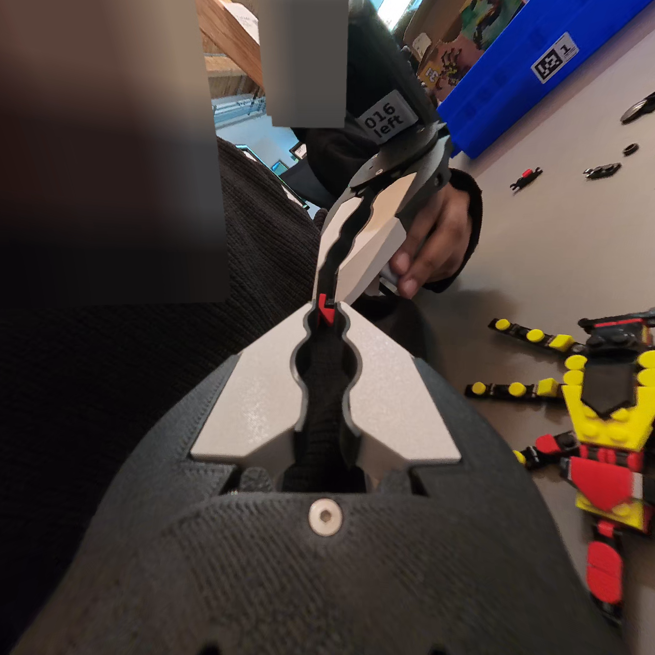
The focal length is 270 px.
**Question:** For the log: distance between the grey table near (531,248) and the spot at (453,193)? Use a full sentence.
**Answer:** Between the grey table near (531,248) and the spot at (453,193), the distance is 8 centimeters.

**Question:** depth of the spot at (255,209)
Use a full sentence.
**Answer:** Along the camera's viewing axis, the spot at (255,209) is 26 centimeters out.

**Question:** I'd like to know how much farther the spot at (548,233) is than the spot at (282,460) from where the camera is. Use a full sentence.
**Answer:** Taking the spot at (282,460) as the reference, the spot at (548,233) is farther away by 15 centimeters.

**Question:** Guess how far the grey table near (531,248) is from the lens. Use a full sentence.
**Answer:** From the lens, the grey table near (531,248) is about 22 centimeters away.

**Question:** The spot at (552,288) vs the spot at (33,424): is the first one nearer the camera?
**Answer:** no

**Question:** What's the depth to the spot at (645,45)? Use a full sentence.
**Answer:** The spot at (645,45) lies at roughly 26 centimeters from the camera.

